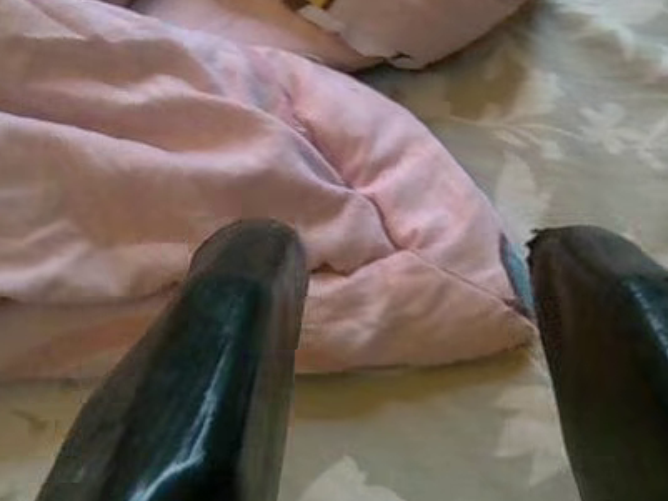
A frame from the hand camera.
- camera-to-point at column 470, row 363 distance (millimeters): 277
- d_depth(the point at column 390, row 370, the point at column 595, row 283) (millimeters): 201
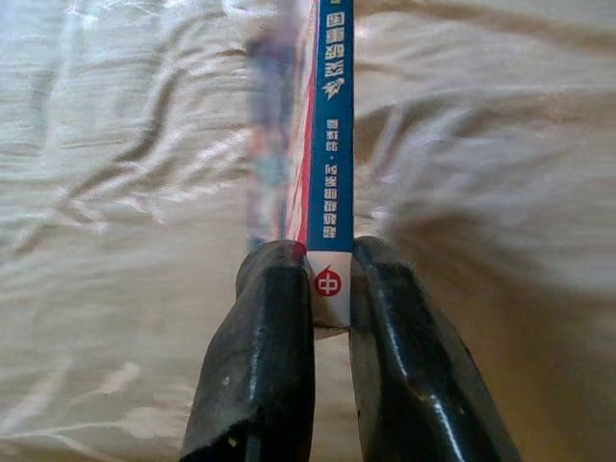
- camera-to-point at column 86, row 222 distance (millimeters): 387
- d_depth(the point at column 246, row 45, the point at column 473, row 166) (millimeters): 256
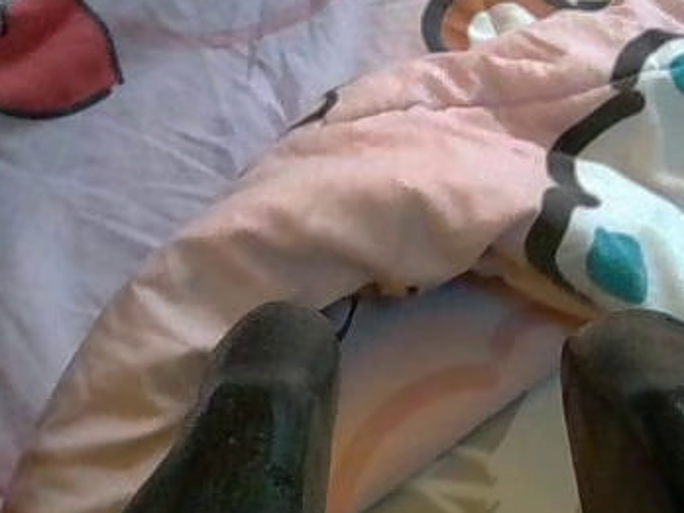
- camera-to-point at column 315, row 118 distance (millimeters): 304
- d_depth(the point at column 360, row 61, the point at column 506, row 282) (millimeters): 109
